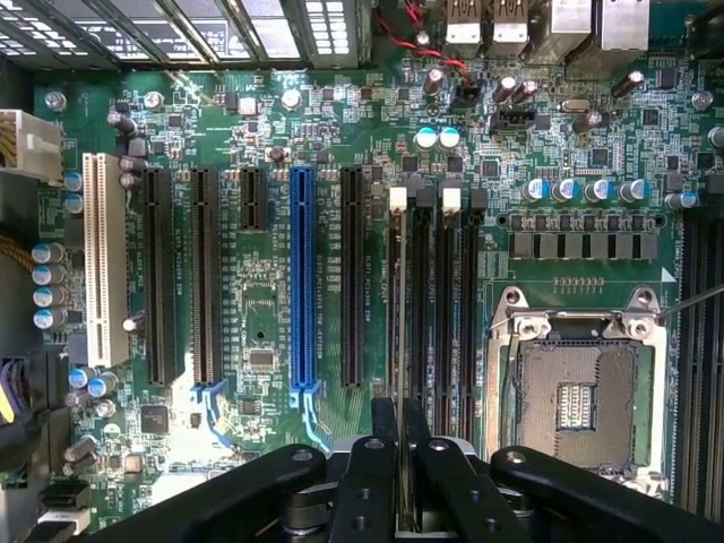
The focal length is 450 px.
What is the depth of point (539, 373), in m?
0.19
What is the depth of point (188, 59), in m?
0.18
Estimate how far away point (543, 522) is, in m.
0.10
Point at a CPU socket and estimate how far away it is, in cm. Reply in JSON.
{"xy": [577, 396], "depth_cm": 18.8}
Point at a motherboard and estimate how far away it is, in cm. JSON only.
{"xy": [260, 328], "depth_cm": 19.1}
